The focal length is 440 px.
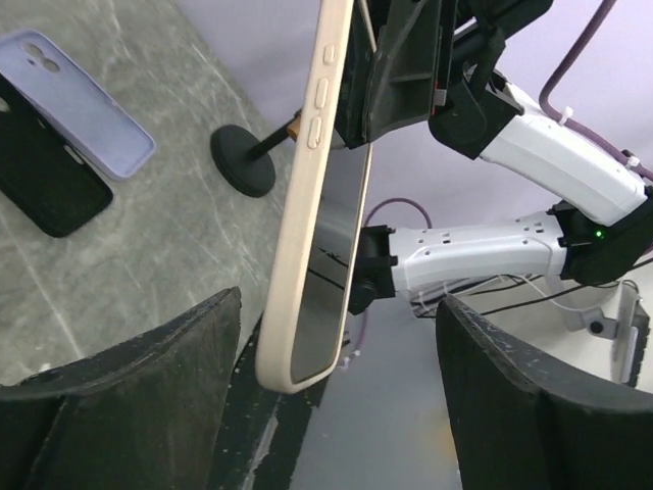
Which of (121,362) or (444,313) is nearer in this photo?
(121,362)

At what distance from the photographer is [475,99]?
13.15 inches

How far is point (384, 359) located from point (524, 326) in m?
0.557

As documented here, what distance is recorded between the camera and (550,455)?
59 mm

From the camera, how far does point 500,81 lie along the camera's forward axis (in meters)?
0.367

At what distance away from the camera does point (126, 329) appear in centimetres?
39.0

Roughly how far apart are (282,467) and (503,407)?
429 mm

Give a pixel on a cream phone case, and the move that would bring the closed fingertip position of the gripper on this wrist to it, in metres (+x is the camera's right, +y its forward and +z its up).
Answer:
(307,154), offset (-0.011, 0.011, 0.051)

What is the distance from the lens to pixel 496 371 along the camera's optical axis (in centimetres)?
8.2

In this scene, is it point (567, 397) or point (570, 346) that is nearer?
point (567, 397)

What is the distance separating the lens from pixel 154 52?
0.582 m

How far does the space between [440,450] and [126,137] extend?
2.182ft

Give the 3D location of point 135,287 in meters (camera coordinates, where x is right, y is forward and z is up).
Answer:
(-0.174, 0.415, -0.039)

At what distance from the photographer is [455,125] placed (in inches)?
13.56

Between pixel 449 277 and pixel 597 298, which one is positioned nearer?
pixel 449 277

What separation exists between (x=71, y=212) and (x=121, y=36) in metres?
0.272

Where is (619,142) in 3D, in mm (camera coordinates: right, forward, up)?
(489, 697, 171)

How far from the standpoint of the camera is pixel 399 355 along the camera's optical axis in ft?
2.481
